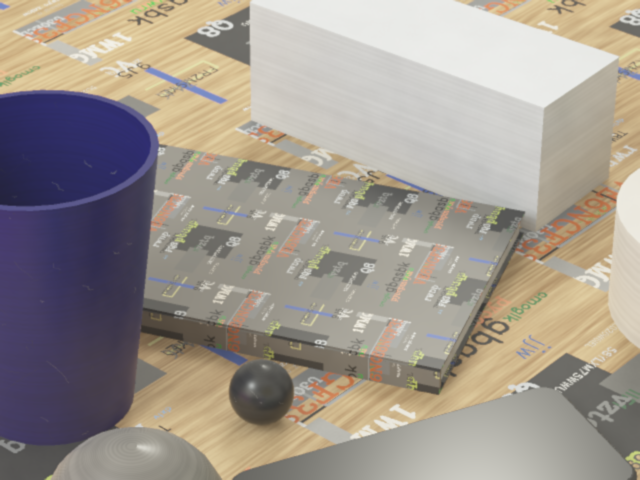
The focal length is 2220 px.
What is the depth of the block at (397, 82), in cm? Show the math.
True span ~ 18.0 cm
Endpoints: (250, 33), (610, 155)
Span in pixels = sqrt((610 - 250)**2 + (155 - 33)**2) = 380 px
Distance from the camera = focal length * true span / span in pixels = 2220 * 18.0 / 380 = 105.2 cm
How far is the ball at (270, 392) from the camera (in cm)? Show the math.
True span ~ 2.6 cm
Endpoints: (228, 392), (294, 392)
Span in pixels = 294 - 228 = 66 px
Distance from the camera = focal length * true span / span in pixels = 2220 * 2.6 / 66 = 87.5 cm
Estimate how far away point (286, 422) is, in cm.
87.5
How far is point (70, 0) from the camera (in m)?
1.194
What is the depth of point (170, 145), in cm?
106.1
